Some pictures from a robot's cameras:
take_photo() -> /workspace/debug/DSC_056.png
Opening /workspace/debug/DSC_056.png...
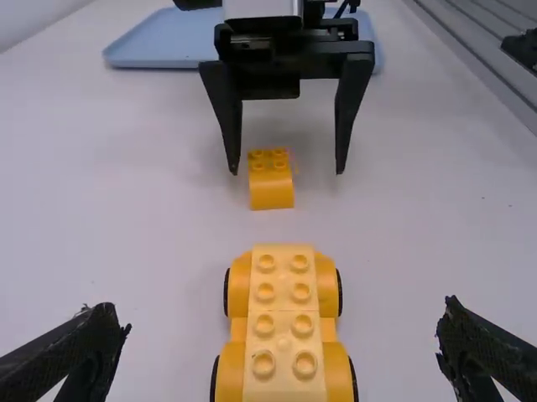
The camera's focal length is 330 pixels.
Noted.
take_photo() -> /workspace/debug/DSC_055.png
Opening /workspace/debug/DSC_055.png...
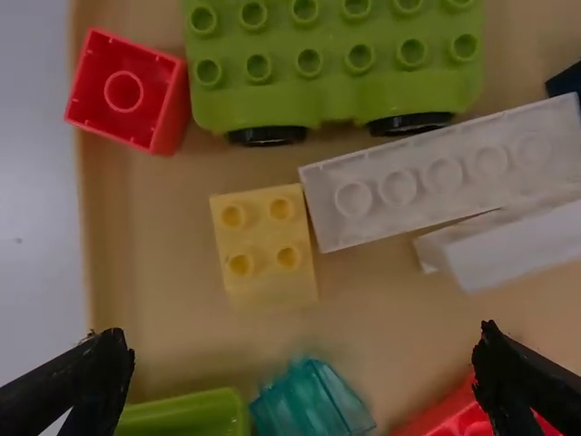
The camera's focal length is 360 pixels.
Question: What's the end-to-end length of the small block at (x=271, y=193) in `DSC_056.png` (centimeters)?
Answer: 4.8

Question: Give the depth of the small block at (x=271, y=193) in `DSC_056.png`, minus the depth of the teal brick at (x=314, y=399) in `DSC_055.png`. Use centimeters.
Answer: 9.9

